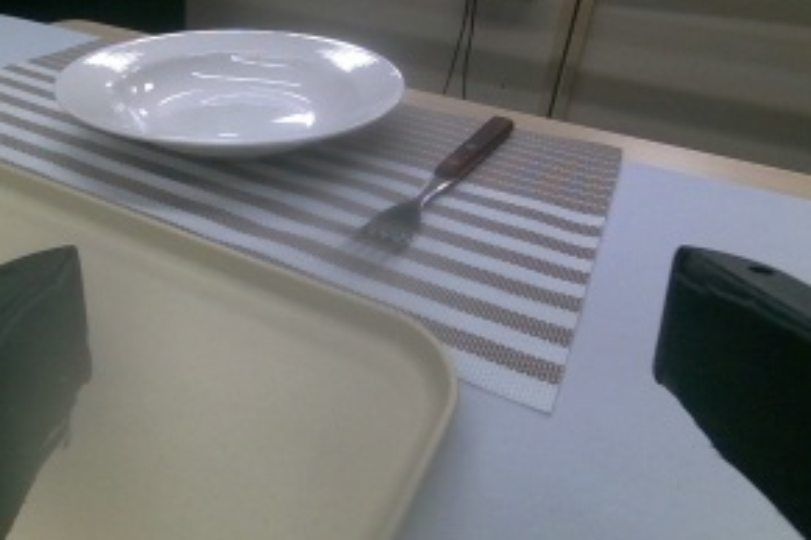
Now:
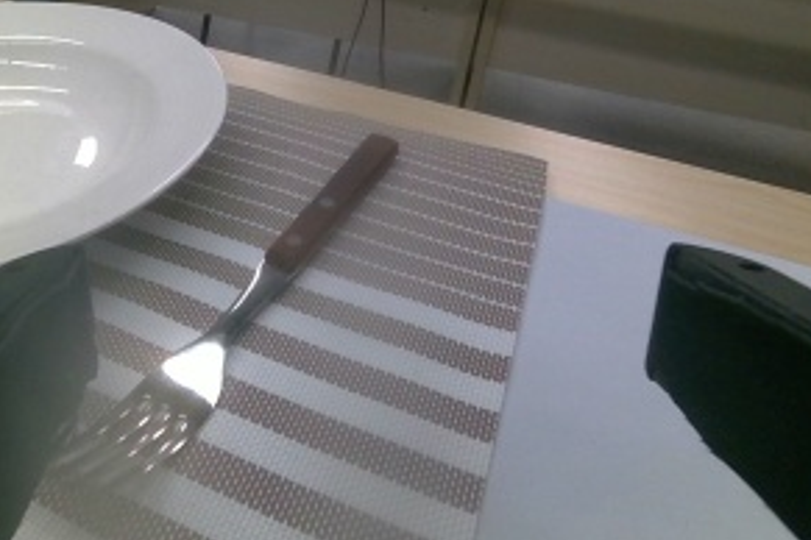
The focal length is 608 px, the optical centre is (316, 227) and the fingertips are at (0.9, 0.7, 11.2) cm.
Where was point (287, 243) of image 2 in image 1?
[449, 163]
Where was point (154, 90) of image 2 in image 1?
[351, 82]
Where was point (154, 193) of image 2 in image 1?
[358, 125]
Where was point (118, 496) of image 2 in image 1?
[370, 262]
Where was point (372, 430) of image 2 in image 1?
[517, 251]
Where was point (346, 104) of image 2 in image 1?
[466, 112]
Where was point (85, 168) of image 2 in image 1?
[306, 124]
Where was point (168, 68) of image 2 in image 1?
[359, 70]
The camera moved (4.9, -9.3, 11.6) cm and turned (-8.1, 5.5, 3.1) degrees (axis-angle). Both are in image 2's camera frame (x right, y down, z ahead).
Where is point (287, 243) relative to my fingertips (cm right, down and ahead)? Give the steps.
Same point in image 1: (449, 163)
Lens distortion: small
Without the rotation = (449, 163) rotated by (8.1, -5.5, -3.1) degrees = (385, 70)
Disparity in y = 70 - 243 = -173 px
Pixels from centre = 70 - 227 = -157 px
Depth = (focal length * move down - pixels from centre * move ahead) / disparity = (608 * (-9.3) - (-157) * 11.6) / (-173) = (-5654.4 - (-1821.2)) / (-173) = -3833.2 / (-173) = 22.2 cm
Right of the camera = (x - centre x) * depth / focal length = (287 - 316) * 22.2 / 608 = -1.1 cm
Down from the camera = (y - centre y) * depth / focal length = (243 - 227) * 22.2 / 608 = 0.6 cm
Offset = (right, down, depth) - fingertips = (-1.1, 0.6, 22.2) - (0.9, 0.7, 11.2) = (-2.0, -0.1, 11.0) cm
Between the fingers? no
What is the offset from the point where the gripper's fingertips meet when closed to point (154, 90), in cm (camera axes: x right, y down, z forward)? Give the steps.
Same point in image 1: (351, 82)
Lens distortion: small
Without the rotation = (351, 82) rotated by (8.1, -5.5, -3.1) degrees = (282, -13)
Disparity in x = 282 - 154 = 128 px
Pixels from centre = 282 - 316 = -34 px
Depth = (focal length * move right - pixels from centre * move ahead) / disparity = (608 * 4.9 - (-34) * 11.6) / 128 = (2979.2 - (-394.4)) / 128 = 3373.6 / 128 = 26.4 cm
Right of the camera = (x - centre x) * depth / focal length = (154 - 316) * 26.4 / 608 = -7.0 cm
Down from the camera = (y - centre y) * depth / focal length = (90 - 227) * 26.4 / 608 = -5.9 cm
Offset = (right, down, depth) - fingertips = (-7.0, -5.9, 26.4) - (0.9, 0.7, 11.2) = (-7.9, -6.6, 15.2) cm
Between the fingers? no
